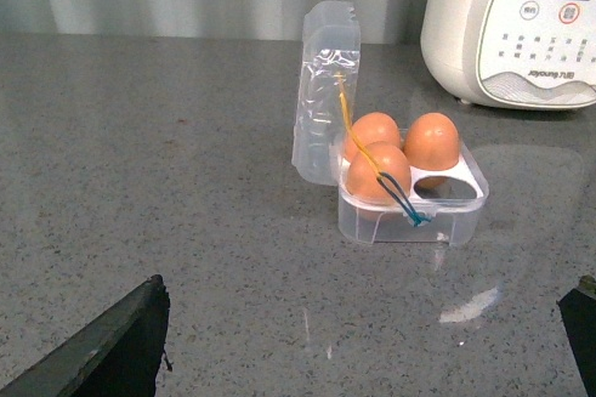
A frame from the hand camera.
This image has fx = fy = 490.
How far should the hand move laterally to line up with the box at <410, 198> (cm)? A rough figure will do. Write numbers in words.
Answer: right by five centimetres
